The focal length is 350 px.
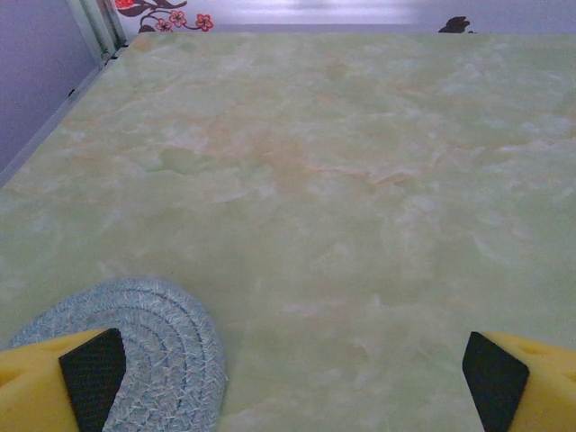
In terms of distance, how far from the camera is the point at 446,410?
141 mm

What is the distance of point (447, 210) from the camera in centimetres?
20.9

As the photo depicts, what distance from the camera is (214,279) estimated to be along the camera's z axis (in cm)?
18.5

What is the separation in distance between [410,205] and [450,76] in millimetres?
164

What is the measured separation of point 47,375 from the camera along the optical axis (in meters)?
0.070

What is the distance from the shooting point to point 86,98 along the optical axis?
310 millimetres

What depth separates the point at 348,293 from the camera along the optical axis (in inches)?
6.95

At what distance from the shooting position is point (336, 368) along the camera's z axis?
0.505 feet

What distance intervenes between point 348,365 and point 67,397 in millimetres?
111

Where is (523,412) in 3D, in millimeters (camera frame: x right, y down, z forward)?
(51, 42, 75)

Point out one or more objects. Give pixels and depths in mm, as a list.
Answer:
- grey-blue woven coaster [148, 333]: 167 mm

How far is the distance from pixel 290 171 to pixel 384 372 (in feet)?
0.443

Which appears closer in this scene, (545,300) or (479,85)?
(545,300)

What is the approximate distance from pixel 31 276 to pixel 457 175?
260 mm

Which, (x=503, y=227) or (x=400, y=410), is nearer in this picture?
(x=400, y=410)

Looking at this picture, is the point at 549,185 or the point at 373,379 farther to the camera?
the point at 549,185

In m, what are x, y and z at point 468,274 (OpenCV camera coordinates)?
(0.093, 0.030, 0.180)

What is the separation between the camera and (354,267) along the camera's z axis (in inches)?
7.32
